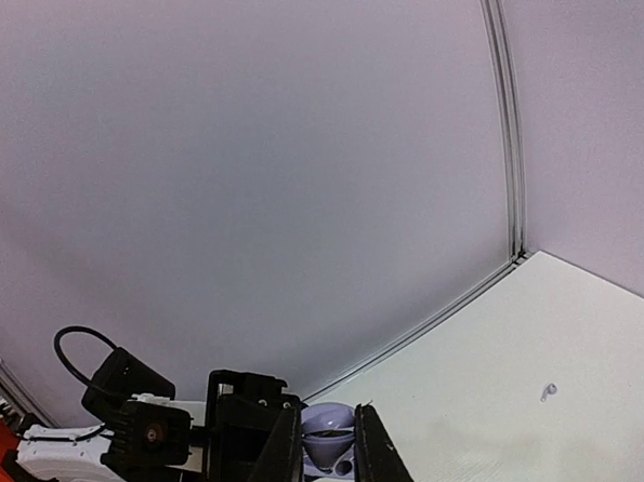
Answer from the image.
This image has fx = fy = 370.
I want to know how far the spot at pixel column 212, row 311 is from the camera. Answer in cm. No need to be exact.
Roughly 53 centimeters.
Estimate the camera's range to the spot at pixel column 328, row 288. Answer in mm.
The camera is 611 millimeters from the spot at pixel column 328, row 288.
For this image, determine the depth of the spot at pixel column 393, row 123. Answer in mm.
The spot at pixel column 393, row 123 sits about 560 millimeters away.
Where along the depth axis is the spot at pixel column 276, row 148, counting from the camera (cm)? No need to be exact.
The depth is 49 centimeters.
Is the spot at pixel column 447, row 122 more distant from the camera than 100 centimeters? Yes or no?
No.
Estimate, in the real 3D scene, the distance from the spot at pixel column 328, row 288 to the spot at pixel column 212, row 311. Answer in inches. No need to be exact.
8 inches or so.
